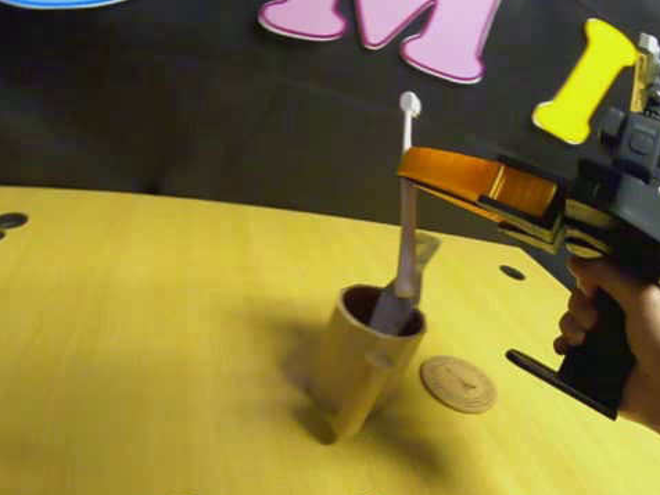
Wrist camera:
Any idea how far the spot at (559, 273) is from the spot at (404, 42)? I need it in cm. 69.8 centimeters or so.
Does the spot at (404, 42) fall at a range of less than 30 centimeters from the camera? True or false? false
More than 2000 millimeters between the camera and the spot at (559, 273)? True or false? false
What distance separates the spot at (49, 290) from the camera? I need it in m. Looks like 0.388 meters.
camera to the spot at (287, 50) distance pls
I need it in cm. It's 56.0 centimeters away.
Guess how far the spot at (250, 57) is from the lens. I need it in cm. The depth is 55.5 centimeters.
